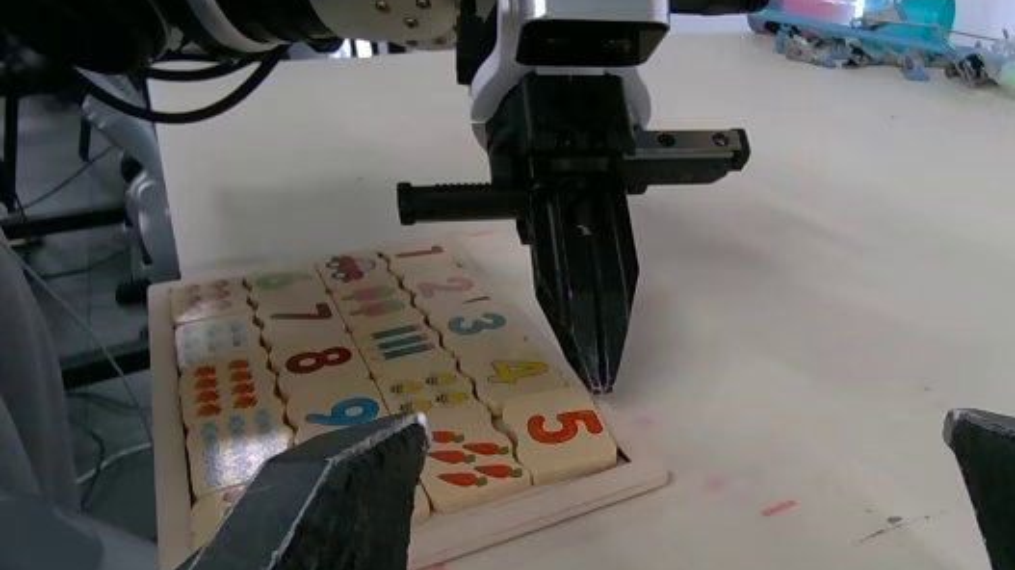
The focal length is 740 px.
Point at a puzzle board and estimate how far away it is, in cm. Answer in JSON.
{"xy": [280, 355], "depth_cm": 26.1}
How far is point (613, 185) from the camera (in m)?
0.259
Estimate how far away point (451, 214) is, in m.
0.266
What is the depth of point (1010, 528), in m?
0.088
